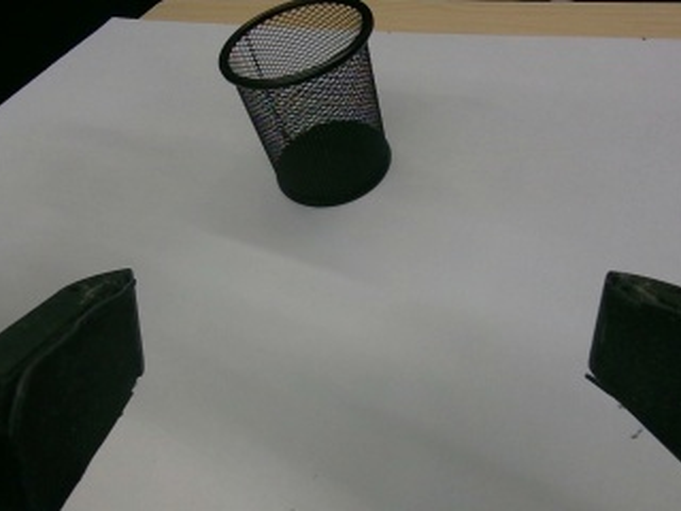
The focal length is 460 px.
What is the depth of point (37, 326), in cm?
6.5
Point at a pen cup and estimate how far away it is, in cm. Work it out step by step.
Pixel: (343, 160)
Edges: (248, 112), (376, 94)
Size in the image = √((376 - 248)² + (112 - 94)²) = 129 px
Real size ≈ 7.5 cm
Depth = focal length · real size / size in the image = 460 · 7.5 / 129 = 26.7 cm
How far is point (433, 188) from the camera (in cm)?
29.8
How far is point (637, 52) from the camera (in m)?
0.328
